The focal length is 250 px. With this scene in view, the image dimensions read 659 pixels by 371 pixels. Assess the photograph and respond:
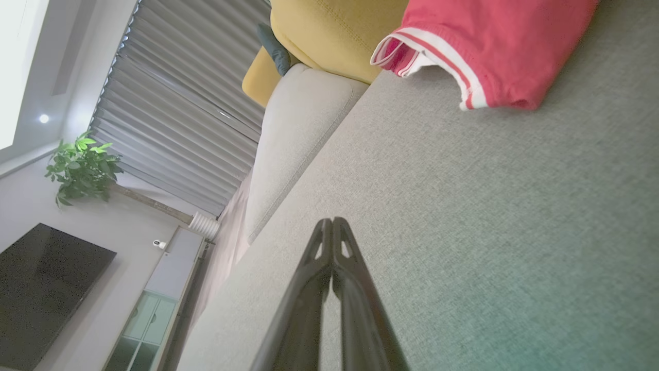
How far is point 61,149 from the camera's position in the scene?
275.4 centimetres

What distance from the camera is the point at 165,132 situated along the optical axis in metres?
3.591

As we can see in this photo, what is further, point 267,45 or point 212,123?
point 212,123

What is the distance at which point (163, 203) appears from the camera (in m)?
3.468

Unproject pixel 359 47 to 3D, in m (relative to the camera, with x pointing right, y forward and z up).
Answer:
(0.060, 0.513, 0.324)

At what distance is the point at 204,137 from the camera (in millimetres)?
3716

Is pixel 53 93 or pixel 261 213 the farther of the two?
pixel 53 93

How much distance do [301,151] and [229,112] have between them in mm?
3457

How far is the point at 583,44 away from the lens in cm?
14.1

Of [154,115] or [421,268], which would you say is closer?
[421,268]

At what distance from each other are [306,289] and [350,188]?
0.202 meters

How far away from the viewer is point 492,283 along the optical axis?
0.423ft

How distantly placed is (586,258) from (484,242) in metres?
0.043

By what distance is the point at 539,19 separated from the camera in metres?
0.135

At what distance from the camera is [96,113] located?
3288mm

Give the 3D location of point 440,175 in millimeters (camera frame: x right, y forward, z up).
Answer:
(79, 180, 22)

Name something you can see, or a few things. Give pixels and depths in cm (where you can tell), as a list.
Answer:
- garment (495, 46): 15.2 cm
- dark screen (41, 288)
- plant (82, 167): 272.1 cm

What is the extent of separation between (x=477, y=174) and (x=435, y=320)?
0.305ft
